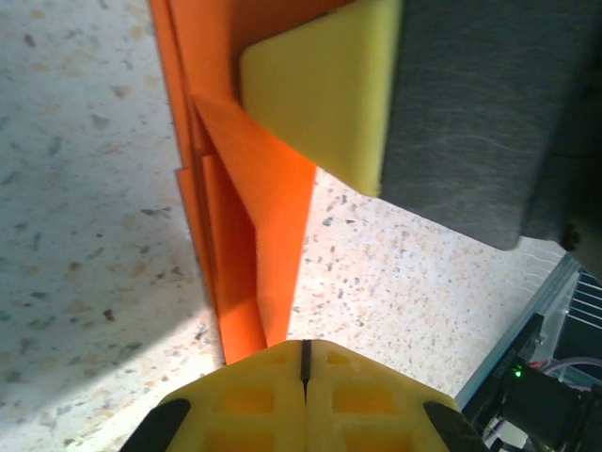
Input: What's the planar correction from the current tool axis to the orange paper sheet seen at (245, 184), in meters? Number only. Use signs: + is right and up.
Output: (-0.016, 0.039)
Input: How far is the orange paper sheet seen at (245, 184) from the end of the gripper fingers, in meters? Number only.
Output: 0.048
